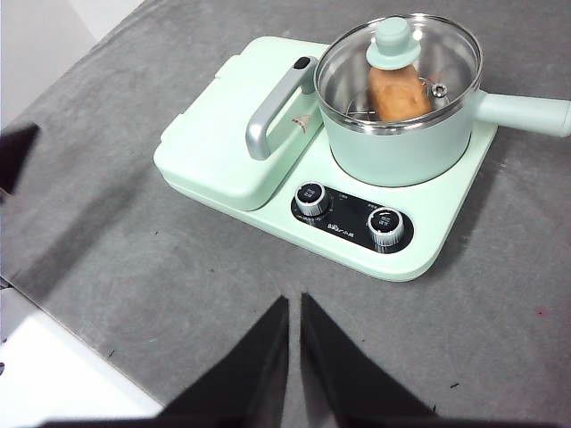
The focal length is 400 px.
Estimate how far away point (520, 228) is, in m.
0.418
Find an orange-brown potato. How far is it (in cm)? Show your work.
Pixel: (399, 98)
Edges: (370, 96), (422, 86)
Span in pixels = sqrt((422 - 370)^2 + (96 - 86)^2) = 53 px
Actual span ≈ 5.0 cm
Distance from the camera = focal length * actual span / span in pixels = 400 * 5.0 / 53 = 37.7 cm
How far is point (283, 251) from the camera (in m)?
0.475
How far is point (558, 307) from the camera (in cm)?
37.0
